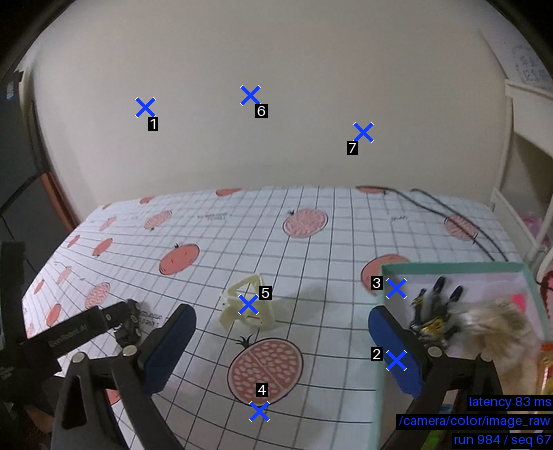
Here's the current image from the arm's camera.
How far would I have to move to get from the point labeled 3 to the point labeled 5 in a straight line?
14.8 cm
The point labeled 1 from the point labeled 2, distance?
68.6 cm
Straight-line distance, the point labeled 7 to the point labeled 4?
45.9 cm
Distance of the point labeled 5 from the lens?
16.8 cm
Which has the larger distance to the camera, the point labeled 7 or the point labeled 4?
the point labeled 7
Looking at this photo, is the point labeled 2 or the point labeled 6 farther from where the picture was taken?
the point labeled 6
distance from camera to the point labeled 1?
40.7 cm
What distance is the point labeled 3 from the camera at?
19.4 cm
